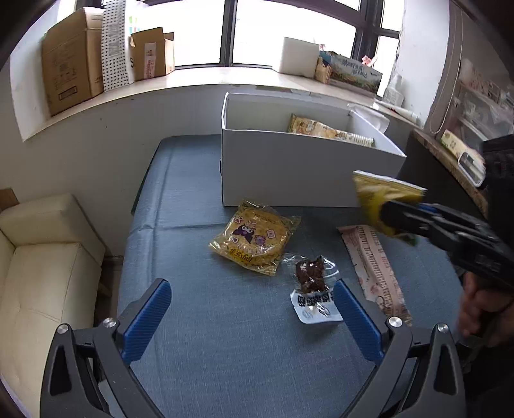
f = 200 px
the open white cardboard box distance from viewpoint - 24.9 cm
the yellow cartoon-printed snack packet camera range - 23.2 cm
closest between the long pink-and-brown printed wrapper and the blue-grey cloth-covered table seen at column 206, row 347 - The blue-grey cloth-covered table
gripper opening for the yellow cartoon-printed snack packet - 7.4 cm
